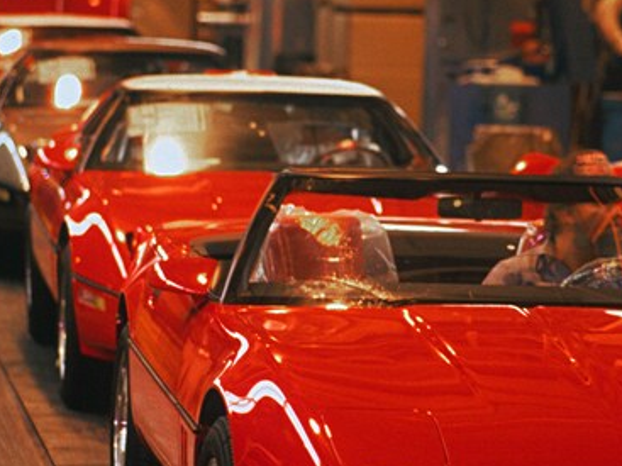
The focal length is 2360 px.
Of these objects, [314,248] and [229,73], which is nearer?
[314,248]

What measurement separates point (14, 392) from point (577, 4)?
34.9ft

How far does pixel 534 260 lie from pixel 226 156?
420 cm

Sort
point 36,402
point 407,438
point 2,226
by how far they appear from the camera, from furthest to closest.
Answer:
point 2,226
point 36,402
point 407,438

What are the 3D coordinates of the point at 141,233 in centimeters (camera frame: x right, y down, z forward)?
(-68, 0, 954)

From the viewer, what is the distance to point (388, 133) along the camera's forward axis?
11.2m

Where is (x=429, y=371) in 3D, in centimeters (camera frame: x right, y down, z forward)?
(30, 35, 599)

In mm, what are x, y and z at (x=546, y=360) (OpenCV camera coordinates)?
(613, 331, 6126)

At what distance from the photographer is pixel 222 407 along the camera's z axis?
6.07 metres

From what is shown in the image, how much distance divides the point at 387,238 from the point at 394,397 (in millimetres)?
1411

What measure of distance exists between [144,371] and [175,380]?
2.20 ft

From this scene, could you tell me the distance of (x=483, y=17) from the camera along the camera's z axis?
22.4 m

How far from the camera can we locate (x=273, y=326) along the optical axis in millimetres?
6393

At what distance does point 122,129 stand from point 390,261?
443 cm

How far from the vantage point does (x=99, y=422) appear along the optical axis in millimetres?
10058

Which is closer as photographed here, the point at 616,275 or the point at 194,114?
the point at 616,275

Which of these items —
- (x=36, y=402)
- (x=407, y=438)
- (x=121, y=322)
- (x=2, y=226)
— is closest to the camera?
(x=407, y=438)

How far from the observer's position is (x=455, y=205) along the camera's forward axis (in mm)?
7095

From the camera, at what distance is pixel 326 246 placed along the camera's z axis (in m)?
6.85

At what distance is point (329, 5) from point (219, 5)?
590 inches

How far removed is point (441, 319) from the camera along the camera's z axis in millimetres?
6500

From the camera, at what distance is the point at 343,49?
26.2 metres

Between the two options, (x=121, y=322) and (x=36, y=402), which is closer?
(x=121, y=322)
